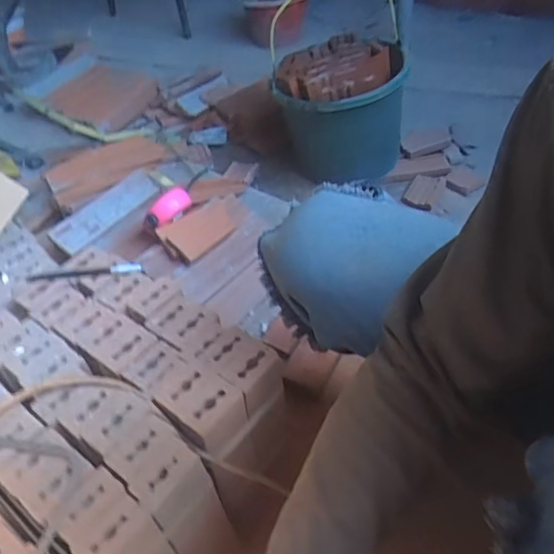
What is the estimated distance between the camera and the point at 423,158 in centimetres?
120.7

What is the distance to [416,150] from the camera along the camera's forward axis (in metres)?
1.228

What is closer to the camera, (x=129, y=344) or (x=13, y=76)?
(x=129, y=344)

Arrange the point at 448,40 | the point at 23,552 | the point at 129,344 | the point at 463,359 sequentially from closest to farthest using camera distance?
the point at 463,359 < the point at 23,552 < the point at 129,344 < the point at 448,40

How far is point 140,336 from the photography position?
0.639 meters

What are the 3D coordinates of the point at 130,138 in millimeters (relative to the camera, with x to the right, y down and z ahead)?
(-345, -326, 1288)

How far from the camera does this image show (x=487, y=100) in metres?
1.404

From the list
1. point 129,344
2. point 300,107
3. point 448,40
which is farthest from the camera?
point 448,40

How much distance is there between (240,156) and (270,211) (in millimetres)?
258

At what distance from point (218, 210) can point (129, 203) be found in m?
0.189

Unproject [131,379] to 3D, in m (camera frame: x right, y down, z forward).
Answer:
(-0.159, 0.112, 0.598)

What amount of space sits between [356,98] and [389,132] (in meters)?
0.173

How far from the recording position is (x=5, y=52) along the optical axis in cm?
166.5

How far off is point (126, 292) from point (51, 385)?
0.511 ft

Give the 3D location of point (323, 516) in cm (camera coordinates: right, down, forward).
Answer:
(3.2, 16.4, 37.7)

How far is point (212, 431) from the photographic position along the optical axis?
1.823 feet

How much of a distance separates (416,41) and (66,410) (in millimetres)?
1398

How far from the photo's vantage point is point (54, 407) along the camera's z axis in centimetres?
56.8

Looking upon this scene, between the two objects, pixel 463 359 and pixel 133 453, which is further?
pixel 133 453

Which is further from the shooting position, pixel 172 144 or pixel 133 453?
pixel 172 144

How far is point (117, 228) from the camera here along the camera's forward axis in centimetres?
102.9

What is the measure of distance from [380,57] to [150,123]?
0.670m

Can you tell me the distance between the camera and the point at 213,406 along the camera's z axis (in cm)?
55.6
